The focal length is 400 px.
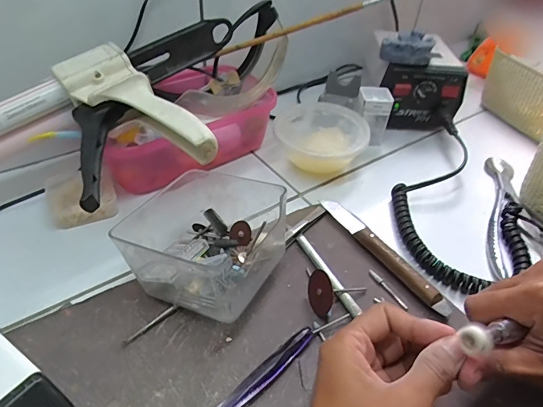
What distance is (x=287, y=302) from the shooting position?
0.32 metres

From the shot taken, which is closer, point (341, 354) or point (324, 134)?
point (341, 354)

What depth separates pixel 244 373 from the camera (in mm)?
273

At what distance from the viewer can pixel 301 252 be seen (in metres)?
0.35

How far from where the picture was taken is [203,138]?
306mm

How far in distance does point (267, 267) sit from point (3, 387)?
178 millimetres

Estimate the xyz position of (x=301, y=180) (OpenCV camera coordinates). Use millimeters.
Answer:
(33, -24, 430)

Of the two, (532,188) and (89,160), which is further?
(532,188)

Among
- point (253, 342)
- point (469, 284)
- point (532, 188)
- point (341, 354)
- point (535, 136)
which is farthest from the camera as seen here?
point (535, 136)

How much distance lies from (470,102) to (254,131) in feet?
1.15

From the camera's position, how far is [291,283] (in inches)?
12.92

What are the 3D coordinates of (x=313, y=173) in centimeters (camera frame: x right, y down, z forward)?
(4.5, -3.3, 43.4)

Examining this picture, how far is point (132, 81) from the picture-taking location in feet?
1.12

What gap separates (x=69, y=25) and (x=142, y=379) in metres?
0.38

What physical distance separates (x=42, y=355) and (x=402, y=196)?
1.063 feet

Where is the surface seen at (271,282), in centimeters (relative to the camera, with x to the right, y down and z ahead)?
(0.0, 6.4, 32.9)

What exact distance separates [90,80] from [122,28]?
4.61 inches

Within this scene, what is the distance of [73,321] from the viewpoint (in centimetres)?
29.6

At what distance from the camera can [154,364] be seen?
10.86 inches

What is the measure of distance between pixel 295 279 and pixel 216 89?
0.21 metres

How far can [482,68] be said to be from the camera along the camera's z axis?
0.66m

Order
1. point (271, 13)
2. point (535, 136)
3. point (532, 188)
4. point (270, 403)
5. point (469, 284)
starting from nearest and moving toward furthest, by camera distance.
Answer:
point (270, 403) → point (469, 284) → point (532, 188) → point (271, 13) → point (535, 136)

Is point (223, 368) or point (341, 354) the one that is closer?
point (341, 354)
